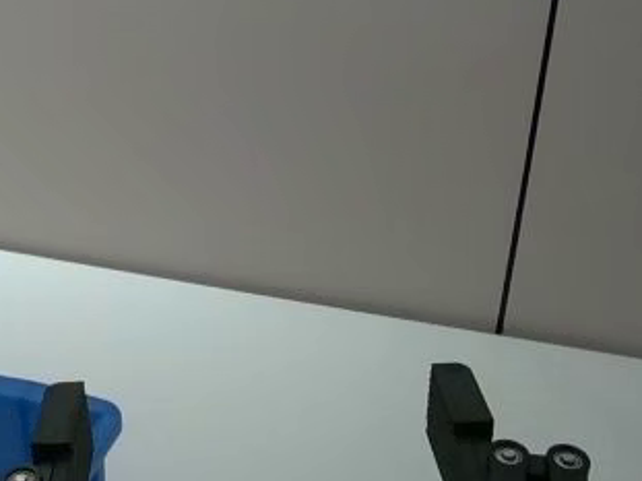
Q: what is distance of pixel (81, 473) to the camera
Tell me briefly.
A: Looks like 0.152 meters.
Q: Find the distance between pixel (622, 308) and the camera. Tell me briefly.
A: Roughly 0.581 meters from the viewpoint.
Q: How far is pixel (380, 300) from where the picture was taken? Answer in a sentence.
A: Its depth is about 0.618 meters.
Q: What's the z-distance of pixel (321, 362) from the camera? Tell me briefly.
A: Depth: 0.554 meters.
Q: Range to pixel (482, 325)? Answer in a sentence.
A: That's 0.610 meters.
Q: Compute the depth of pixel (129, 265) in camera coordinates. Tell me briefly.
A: Somewhere near 0.650 meters.
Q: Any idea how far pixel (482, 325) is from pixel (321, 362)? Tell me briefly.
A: roughly 0.131 meters
